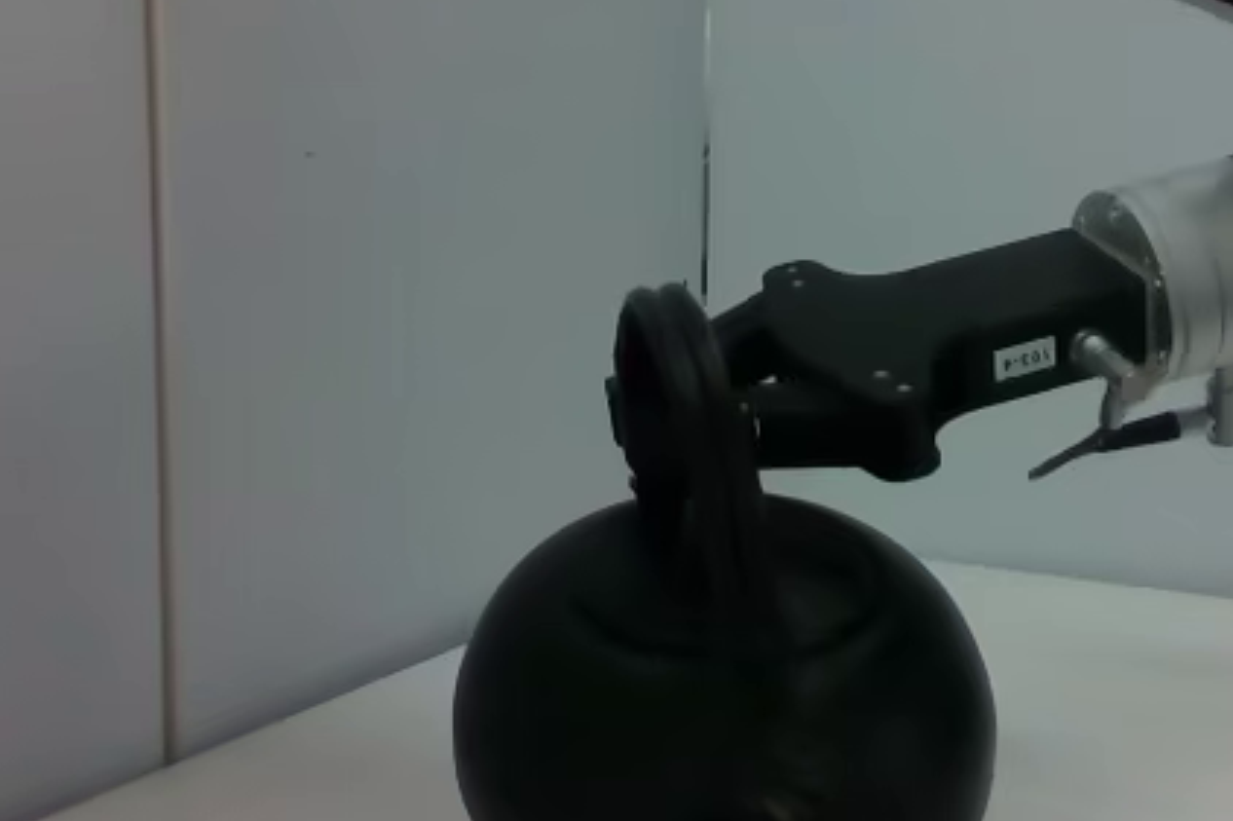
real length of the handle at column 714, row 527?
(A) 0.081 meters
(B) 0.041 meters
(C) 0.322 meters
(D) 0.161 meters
A
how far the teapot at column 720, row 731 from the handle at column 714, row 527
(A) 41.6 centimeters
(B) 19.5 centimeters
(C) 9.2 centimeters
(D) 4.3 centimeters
D
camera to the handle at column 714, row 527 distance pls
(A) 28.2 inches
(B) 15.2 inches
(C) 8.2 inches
B
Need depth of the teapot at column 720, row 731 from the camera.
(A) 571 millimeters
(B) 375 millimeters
B
